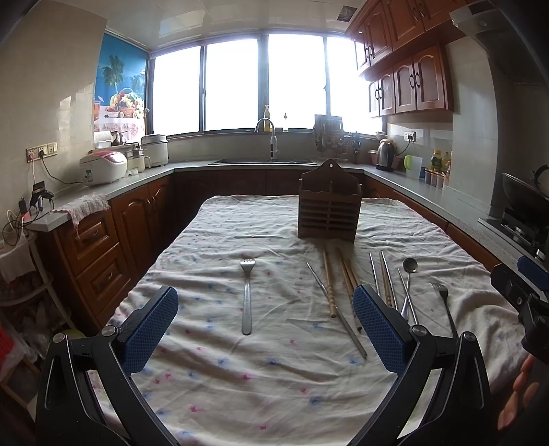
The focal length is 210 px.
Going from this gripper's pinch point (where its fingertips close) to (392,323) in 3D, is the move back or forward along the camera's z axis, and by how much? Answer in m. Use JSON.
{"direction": "back", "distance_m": 0.062}

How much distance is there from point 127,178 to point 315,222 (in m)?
1.28

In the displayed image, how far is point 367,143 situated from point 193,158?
1.75 meters

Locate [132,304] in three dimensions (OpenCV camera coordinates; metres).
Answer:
(-0.211, 0.127, 0.274)

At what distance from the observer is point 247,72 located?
71.27 inches

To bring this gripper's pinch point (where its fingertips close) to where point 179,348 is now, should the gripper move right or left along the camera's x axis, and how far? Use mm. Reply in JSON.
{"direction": "left", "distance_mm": 103}

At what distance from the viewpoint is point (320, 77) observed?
5.801 feet

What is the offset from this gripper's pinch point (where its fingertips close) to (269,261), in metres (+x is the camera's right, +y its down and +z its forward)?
(0.010, 0.036, 0.273)

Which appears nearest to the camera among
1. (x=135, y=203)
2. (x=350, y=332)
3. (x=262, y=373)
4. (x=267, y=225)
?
(x=262, y=373)

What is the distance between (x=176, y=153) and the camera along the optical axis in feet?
6.67

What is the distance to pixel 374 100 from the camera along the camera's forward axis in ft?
4.93

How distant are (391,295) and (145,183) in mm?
1336

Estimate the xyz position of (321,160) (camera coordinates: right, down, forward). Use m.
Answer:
(0.504, -0.567, 1.750)

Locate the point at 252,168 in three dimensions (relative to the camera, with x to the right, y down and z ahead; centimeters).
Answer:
(-8.0, -39.5, 145.6)

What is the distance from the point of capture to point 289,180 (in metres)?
1.47

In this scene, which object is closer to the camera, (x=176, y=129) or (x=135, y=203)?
(x=135, y=203)

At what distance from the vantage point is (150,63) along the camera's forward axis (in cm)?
169.1

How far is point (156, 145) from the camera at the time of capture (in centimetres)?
161.9

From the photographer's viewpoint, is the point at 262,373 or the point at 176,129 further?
the point at 176,129

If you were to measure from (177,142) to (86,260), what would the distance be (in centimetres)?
166.7

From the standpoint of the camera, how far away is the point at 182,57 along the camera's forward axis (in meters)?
1.72

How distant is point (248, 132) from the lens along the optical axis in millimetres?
1877

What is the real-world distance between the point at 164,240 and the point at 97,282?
0.71 meters

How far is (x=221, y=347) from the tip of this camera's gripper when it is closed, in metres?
0.15

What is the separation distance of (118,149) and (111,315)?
1.29 metres

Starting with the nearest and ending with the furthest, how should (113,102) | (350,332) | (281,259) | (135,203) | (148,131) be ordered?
(350,332) < (281,259) < (135,203) < (113,102) < (148,131)

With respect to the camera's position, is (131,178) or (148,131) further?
(148,131)
